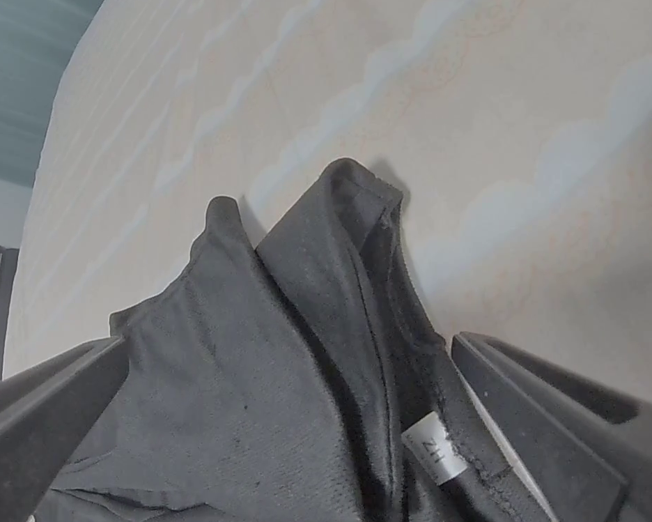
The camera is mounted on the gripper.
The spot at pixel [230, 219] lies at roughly 174 mm from the camera.
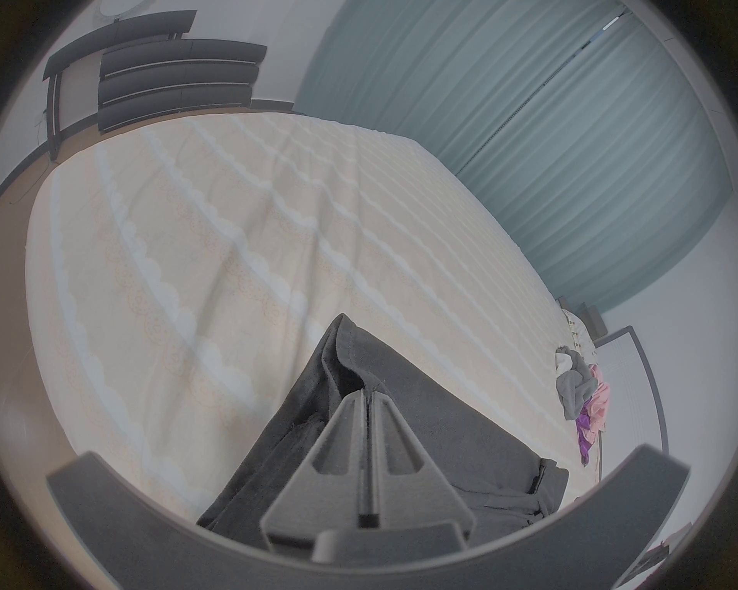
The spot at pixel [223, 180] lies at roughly 186 mm from the camera.
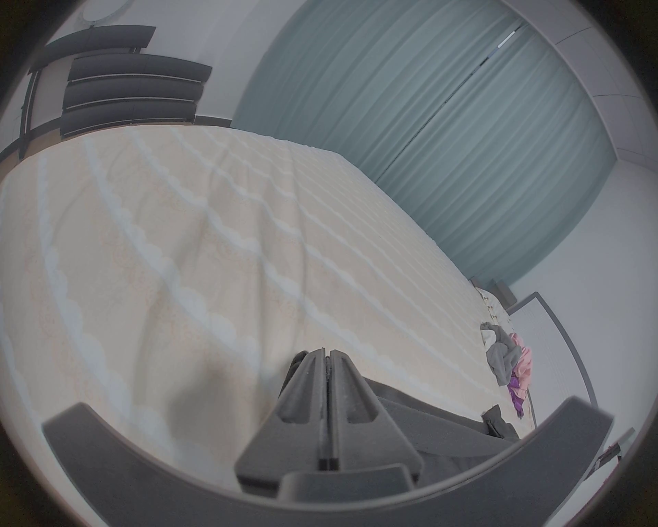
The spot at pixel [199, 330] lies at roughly 101 mm from the camera.
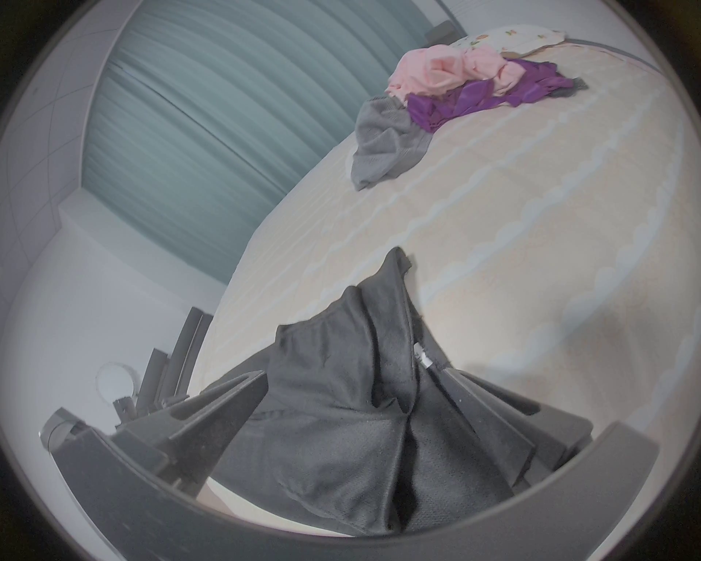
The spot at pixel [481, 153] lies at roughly 175 mm from the camera.
